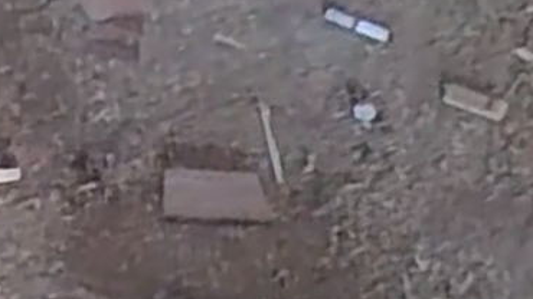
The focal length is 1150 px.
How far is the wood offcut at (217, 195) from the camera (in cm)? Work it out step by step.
Opposite edges: (162, 194), (268, 199)
Physical span ≈ 7.0 cm
Span in pixels = √((268 - 162)² + (199 - 194)²) = 106 px
Depth = focal length × physical span / span in pixels = 1150 × 7.0 / 106 = 75.9 cm
